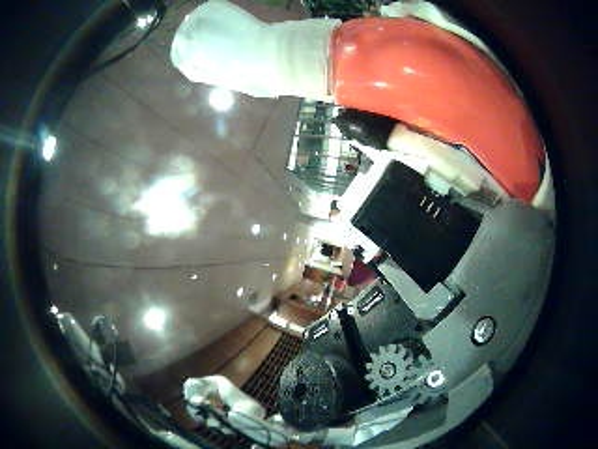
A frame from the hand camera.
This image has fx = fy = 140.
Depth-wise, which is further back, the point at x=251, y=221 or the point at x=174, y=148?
It would be the point at x=251, y=221.
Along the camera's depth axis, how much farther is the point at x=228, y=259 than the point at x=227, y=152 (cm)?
Around 60 cm, I think.
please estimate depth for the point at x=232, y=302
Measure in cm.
305 cm, roughly.
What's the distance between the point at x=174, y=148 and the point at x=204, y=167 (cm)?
About 56 cm apart.
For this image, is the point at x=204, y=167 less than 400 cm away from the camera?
yes
